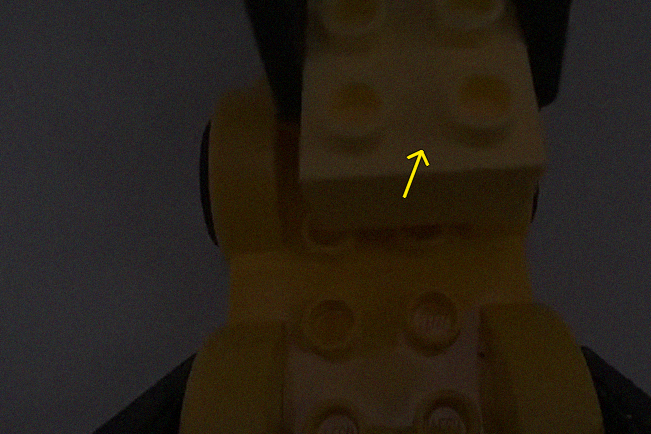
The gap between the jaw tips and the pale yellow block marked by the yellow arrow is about 1.8 inches.
